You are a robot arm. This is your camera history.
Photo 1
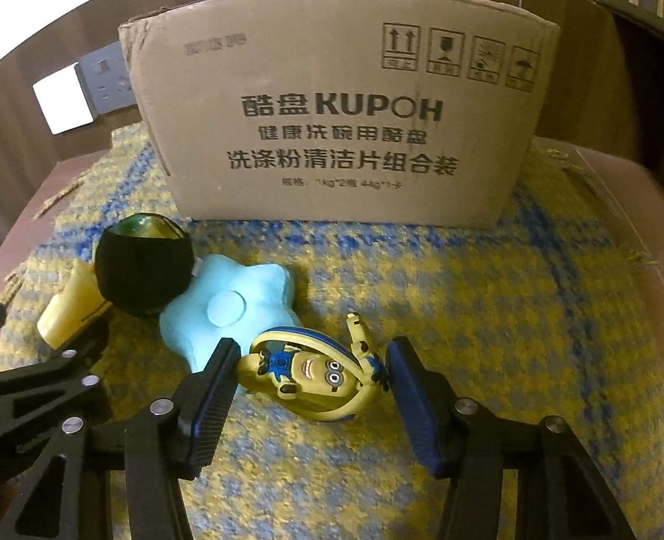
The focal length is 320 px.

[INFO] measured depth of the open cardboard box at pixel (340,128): 157 millimetres
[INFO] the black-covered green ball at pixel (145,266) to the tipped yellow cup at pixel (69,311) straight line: 70 millimetres
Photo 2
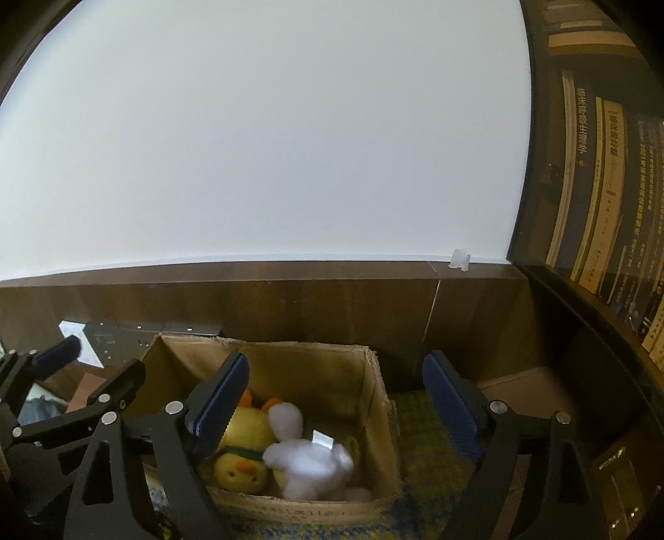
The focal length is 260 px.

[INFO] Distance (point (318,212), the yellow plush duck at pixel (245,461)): 271 millimetres
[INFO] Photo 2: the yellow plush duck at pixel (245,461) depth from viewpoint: 205 millimetres
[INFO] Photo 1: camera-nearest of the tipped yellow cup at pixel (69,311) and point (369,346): Point (369,346)
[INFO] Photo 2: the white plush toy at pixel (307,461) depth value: 163 millimetres
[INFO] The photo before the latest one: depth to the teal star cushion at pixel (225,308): 153 millimetres
